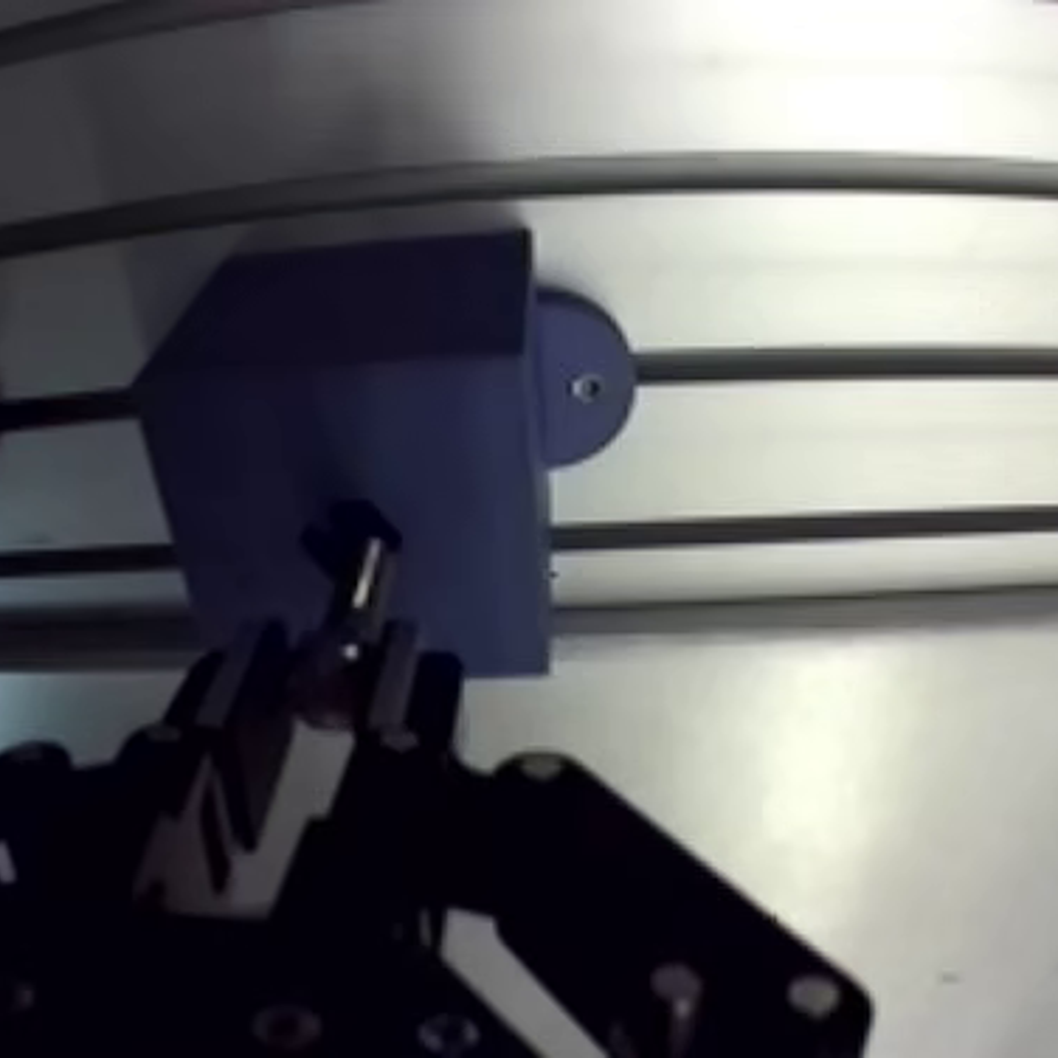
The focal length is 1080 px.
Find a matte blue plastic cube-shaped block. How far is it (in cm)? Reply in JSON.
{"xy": [336, 375], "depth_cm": 19.0}
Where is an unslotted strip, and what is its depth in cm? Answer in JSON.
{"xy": [415, 83], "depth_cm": 22.3}
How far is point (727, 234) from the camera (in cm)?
24.2
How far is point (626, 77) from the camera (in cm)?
22.1
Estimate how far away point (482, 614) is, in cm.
21.9
